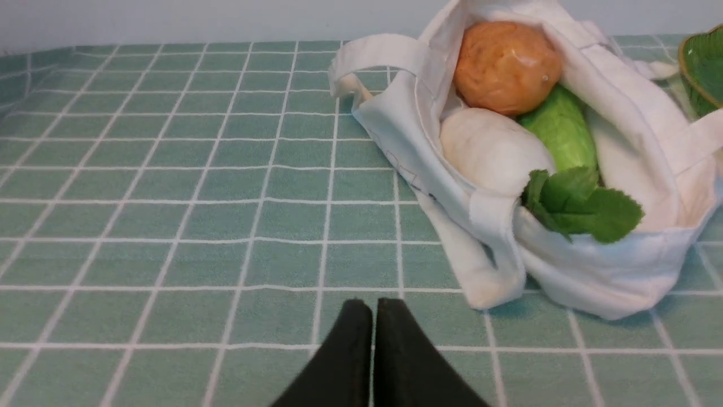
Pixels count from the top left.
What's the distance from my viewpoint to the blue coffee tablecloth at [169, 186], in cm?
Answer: 35.3 cm
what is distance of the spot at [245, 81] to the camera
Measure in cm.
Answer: 46.1 cm
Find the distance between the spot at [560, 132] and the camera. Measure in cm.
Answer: 33.2 cm
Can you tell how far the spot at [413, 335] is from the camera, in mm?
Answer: 96 mm
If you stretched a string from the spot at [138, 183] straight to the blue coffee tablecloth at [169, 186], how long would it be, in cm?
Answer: 2.2 cm
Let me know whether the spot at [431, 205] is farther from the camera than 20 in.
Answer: nope
